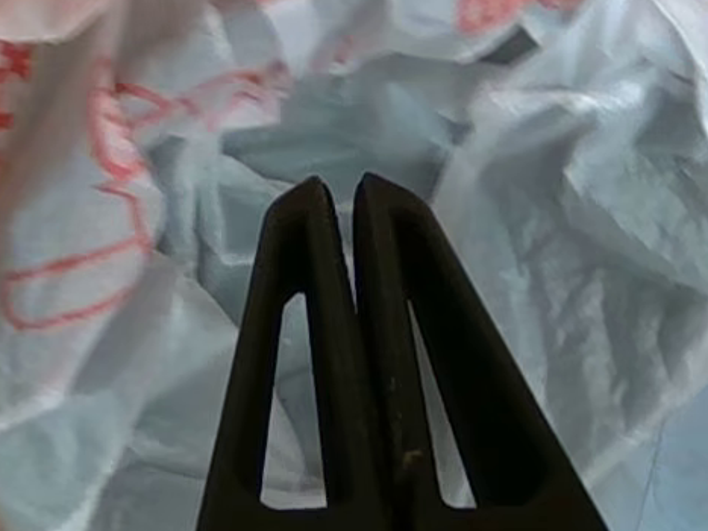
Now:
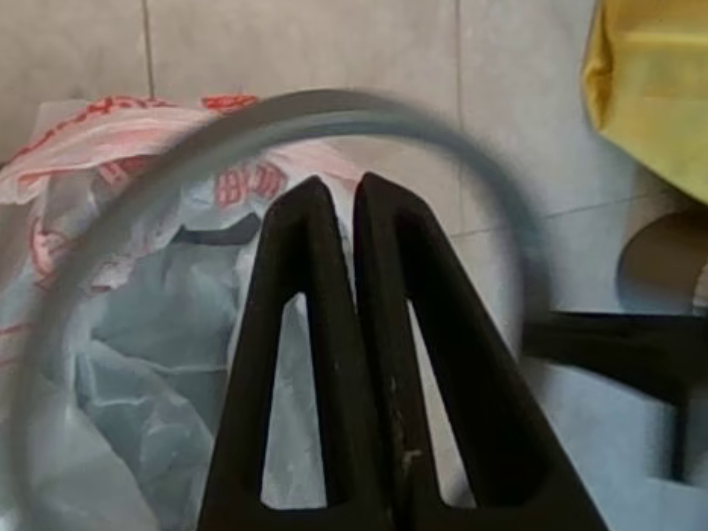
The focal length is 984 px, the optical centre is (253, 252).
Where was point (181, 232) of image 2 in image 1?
[385, 59]
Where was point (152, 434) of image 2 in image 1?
hidden
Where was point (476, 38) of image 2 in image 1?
out of view
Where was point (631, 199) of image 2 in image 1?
out of view
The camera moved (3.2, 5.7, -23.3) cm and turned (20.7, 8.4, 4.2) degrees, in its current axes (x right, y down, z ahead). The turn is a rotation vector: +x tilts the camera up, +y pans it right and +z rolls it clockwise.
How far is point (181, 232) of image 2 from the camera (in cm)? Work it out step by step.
In image 1: (385, 59)
Lens distortion: small
Corrected for the turn = (385, 59) rotated by (-20.7, -8.4, -4.2) degrees = (237, 415)
Parallax in y = 415 - 232 = 183 px
Pixels from centre = 415 - 252 = 163 px
Depth = (focal length * move down - pixels from centre * move ahead) / parallax = (984 * 5.7 - 163 * (-23.3)) / 183 = (5608.8 - (-3797.9)) / 183 = 9406.7 / 183 = 51.4 cm
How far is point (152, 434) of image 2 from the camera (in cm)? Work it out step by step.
In image 1: hidden, so can't triangulate
Depth by eye: about 61.5 cm
